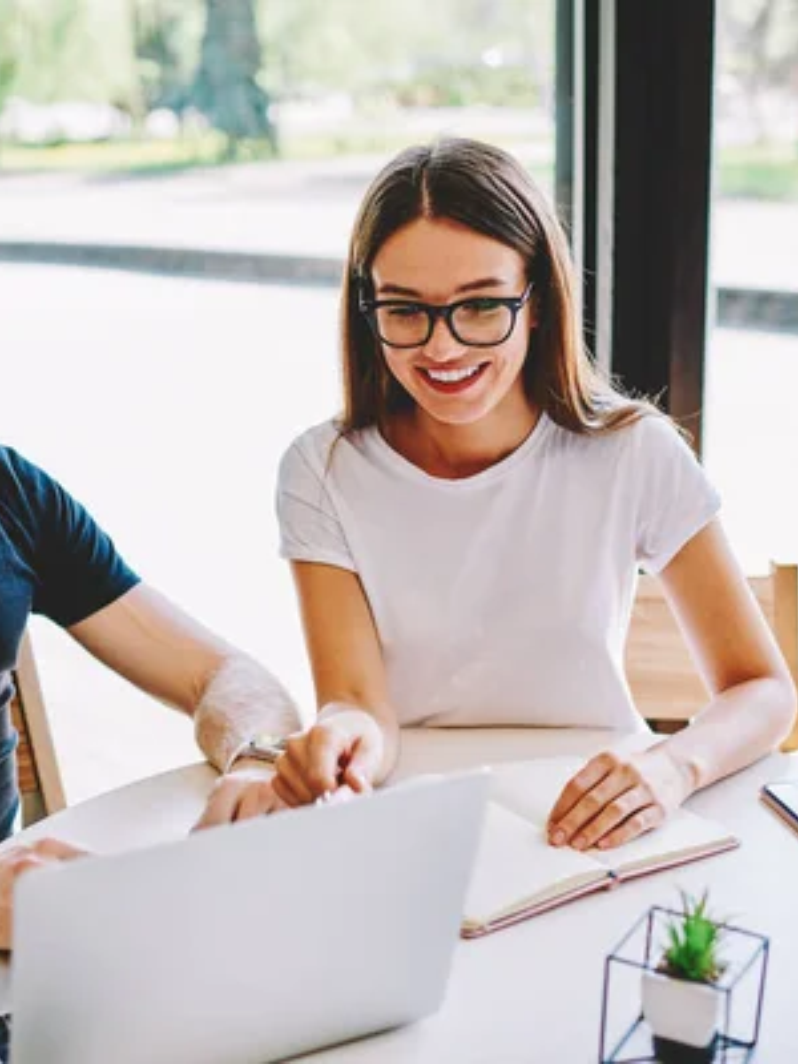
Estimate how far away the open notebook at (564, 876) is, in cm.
136.1
